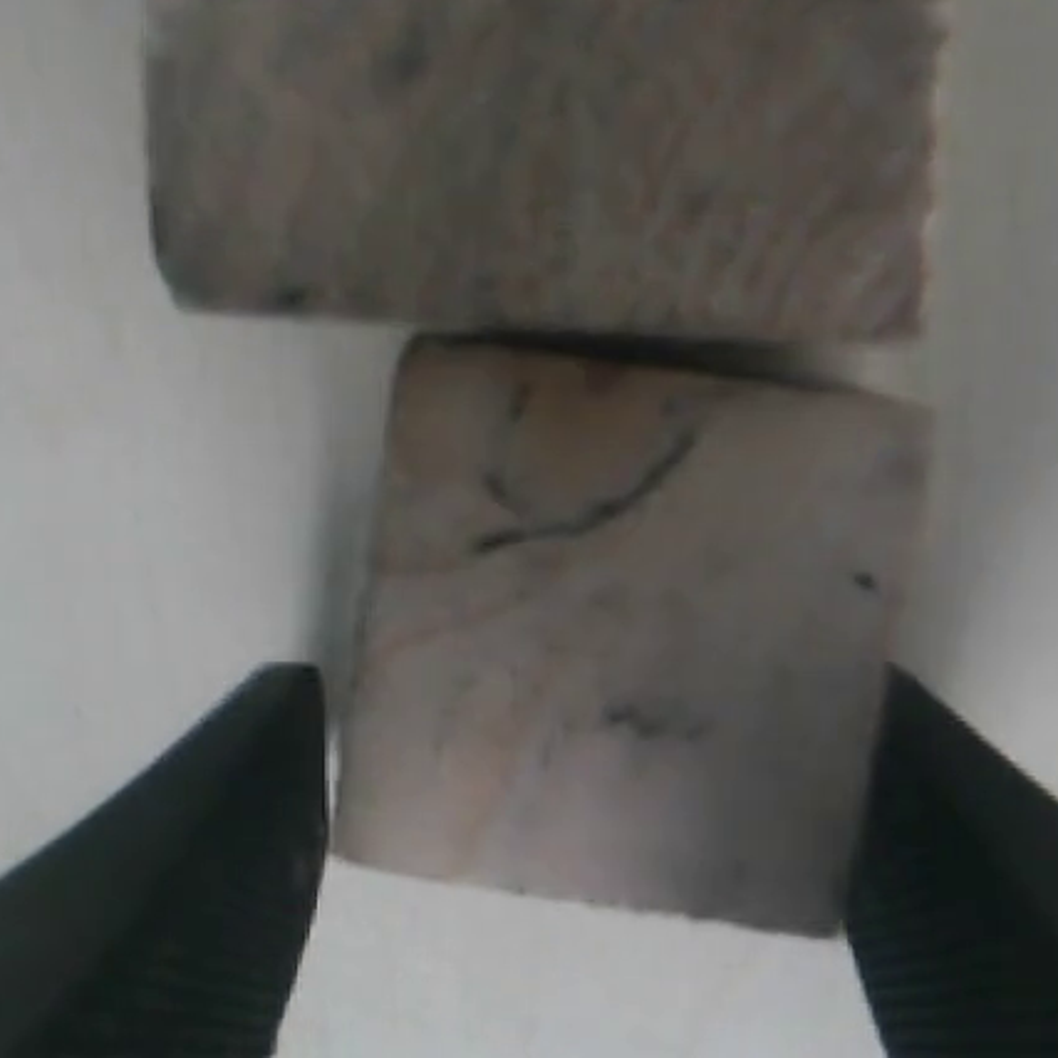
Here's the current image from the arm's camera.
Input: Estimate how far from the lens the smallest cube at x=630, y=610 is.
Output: 8.3 centimetres
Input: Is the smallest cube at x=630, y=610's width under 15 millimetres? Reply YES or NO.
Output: NO
